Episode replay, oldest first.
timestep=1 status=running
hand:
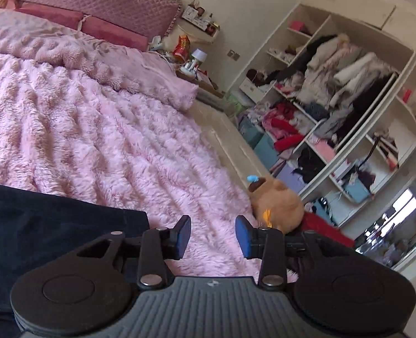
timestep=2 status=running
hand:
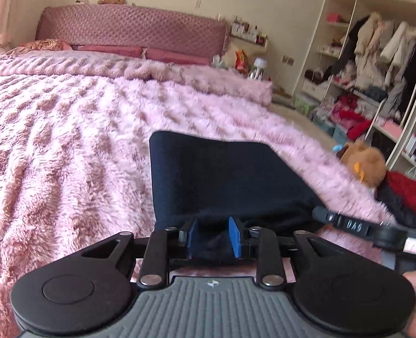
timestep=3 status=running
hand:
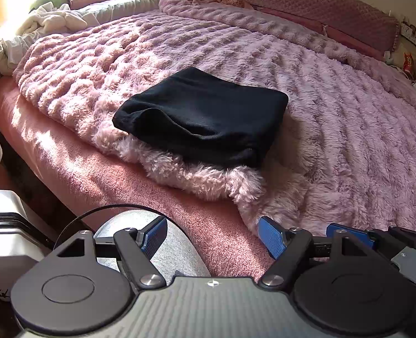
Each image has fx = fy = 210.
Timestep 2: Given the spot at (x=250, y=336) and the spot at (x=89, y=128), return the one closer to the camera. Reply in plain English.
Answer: It's the spot at (x=250, y=336).
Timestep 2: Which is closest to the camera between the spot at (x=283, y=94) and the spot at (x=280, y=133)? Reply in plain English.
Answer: The spot at (x=280, y=133) is the nearer one.
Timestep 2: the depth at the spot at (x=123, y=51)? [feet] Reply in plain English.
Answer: It's 4.5 feet away.
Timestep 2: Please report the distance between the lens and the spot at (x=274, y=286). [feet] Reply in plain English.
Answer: The spot at (x=274, y=286) sits about 0.2 feet away.
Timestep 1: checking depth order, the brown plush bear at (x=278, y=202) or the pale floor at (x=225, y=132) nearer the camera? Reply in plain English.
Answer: That would be the brown plush bear.
